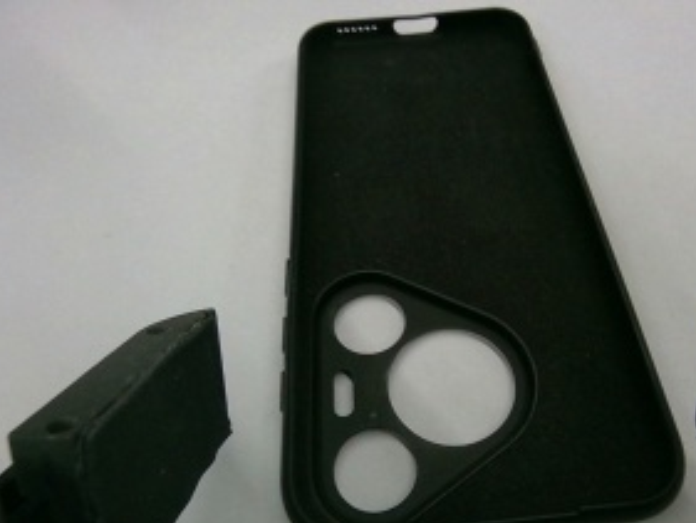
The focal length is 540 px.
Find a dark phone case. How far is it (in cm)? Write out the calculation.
Position in the image: (447, 224)
Opposite edges: (290, 291), (613, 257)
Apparent size = sqrt((613 - 290)^2 + (291 - 257)^2) = 325 px
Real size: about 8.1 cm
Distance from the camera = focal length * real size / apparent size = 540 * 8.1 / 325 = 13.5 cm
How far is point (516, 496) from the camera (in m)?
0.108
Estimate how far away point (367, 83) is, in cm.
17.8
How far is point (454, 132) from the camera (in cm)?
16.5
